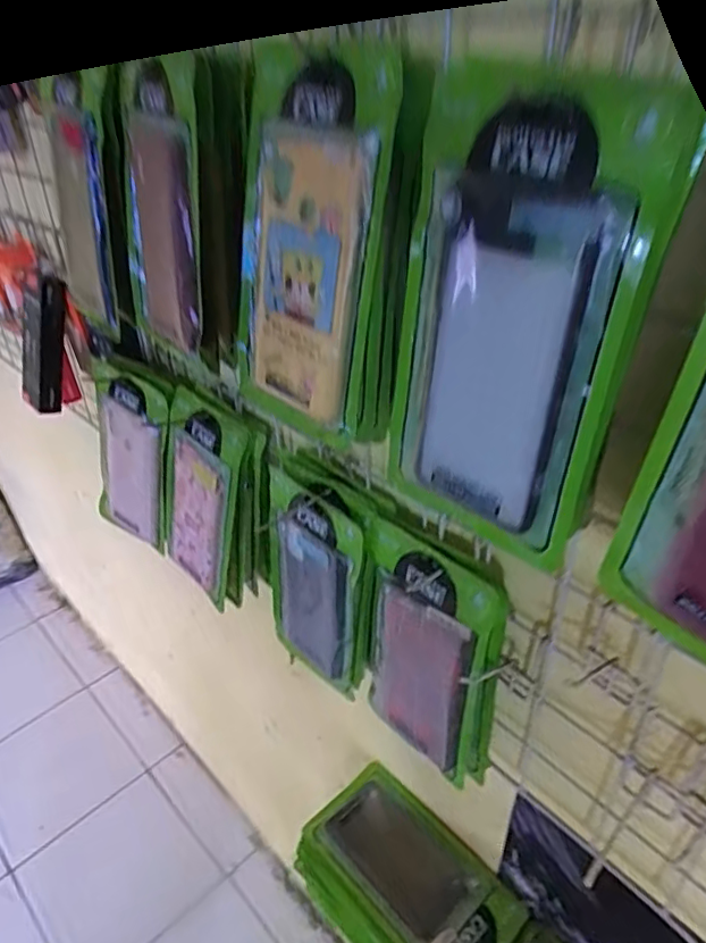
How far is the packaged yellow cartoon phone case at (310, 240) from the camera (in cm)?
39.1
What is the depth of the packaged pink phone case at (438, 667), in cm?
50.4
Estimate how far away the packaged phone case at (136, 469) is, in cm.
71.4
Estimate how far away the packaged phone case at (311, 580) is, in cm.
58.2
